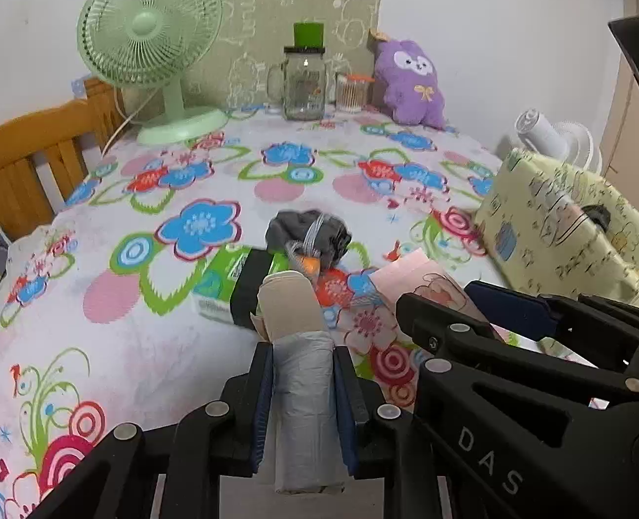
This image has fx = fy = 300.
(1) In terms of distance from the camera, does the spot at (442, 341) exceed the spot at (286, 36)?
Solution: no
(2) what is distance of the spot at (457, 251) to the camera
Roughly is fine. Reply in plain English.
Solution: It's 27 cm away.
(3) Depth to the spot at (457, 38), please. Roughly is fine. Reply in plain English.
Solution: Close to 55 cm.
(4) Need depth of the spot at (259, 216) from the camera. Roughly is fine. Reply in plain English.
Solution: Roughly 28 cm.
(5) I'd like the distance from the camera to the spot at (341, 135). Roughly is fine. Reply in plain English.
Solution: It's about 46 cm away.
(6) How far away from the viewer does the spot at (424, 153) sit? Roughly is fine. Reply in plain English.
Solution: Looks like 44 cm.
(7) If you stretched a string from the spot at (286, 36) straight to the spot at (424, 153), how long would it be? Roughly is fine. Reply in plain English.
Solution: They're about 38 cm apart.
